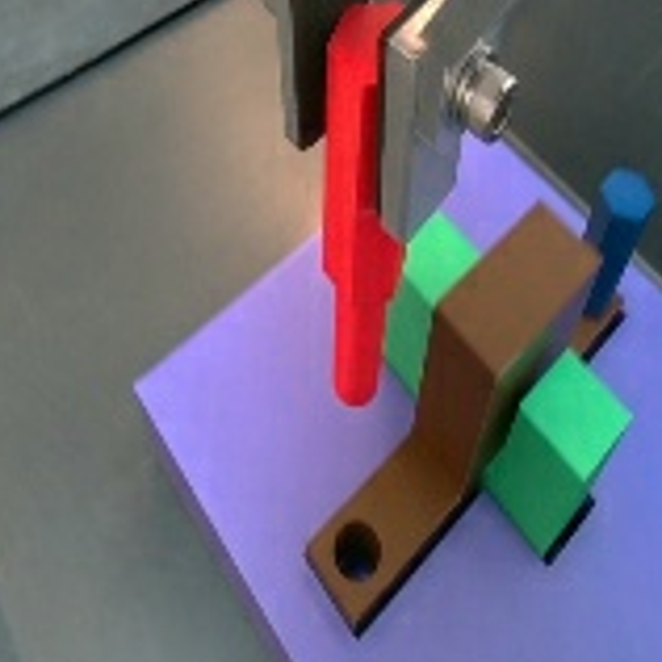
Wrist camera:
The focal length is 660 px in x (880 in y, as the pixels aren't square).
Q: Which is the more distant of point (123, 479) and point (299, 647)?
A: Point (123, 479) is further away.
Q: Report the point-to-point distance between point (517, 387) and point (307, 39). Give it in centimeters.
A: Looks like 14.0 cm.
Q: Where along the depth axis is point (517, 387), counting from the camera in centimeters?
A: 24.2 cm.
Q: Which is further into the scene, point (584, 395) or point (638, 85)?
A: Looks like point (638, 85).
Q: Identify the one closer to the camera: point (85, 320) or point (307, 39).
A: Going with point (307, 39).
